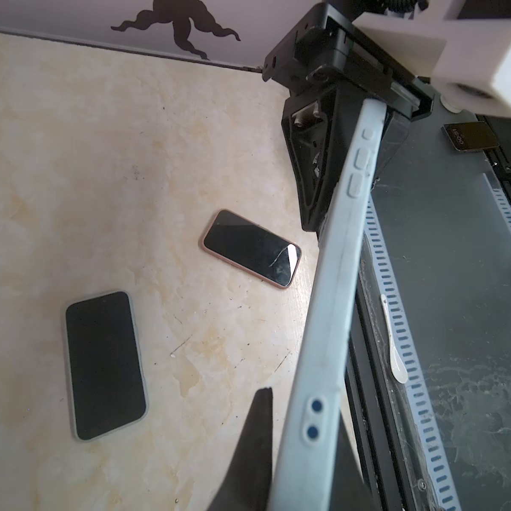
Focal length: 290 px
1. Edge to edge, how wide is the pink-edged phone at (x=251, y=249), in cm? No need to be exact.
Roughly 7 cm
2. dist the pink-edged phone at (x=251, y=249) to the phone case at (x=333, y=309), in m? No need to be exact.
Roughly 0.39 m
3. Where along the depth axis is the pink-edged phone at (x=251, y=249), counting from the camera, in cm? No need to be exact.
Roughly 45 cm
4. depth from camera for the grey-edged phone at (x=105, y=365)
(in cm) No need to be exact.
Roughly 34 cm
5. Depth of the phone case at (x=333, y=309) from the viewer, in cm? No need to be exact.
Roughly 7 cm
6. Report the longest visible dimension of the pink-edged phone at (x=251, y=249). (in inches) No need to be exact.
Roughly 6 in
